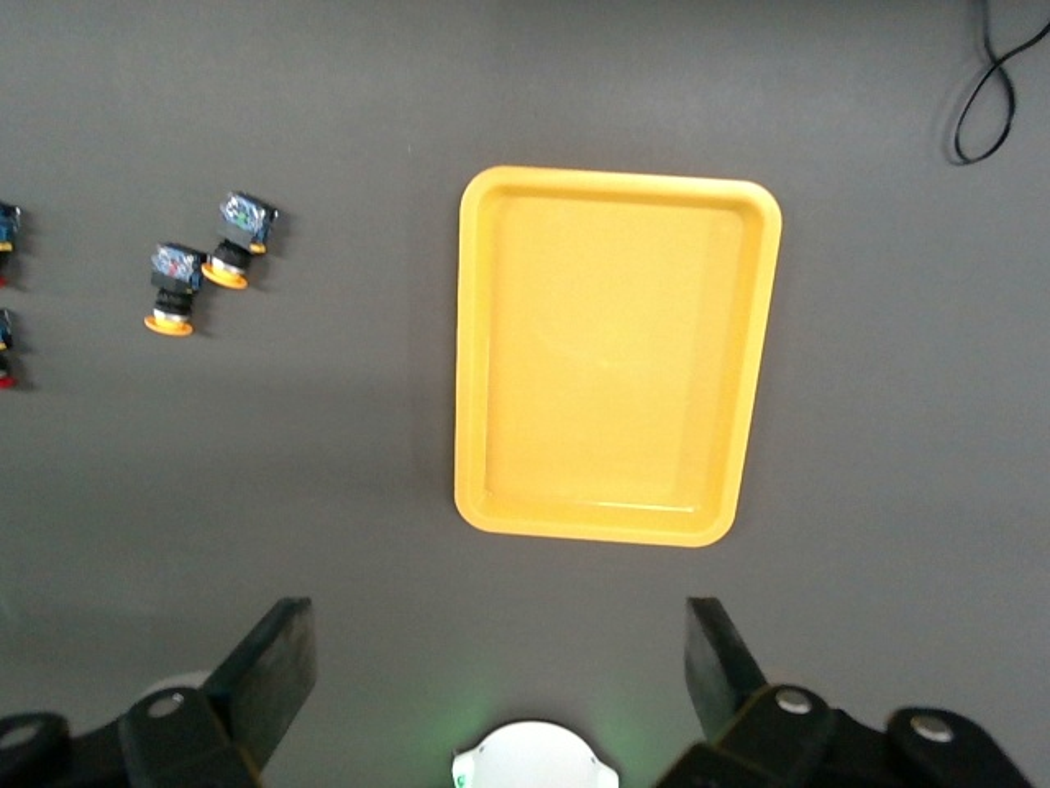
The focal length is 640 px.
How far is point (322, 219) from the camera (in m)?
0.565
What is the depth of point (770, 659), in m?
0.668
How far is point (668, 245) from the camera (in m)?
0.551
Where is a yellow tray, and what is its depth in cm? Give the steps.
Location: (614, 291)
Edges: (598, 538), (623, 174)
Size in the image = sqrt((623 - 598)^2 + (538 - 174)^2) = 365 px
True size: about 33.0 cm
Distance = focal length * true size / size in the image = 640 * 33.0 / 365 = 57.9 cm
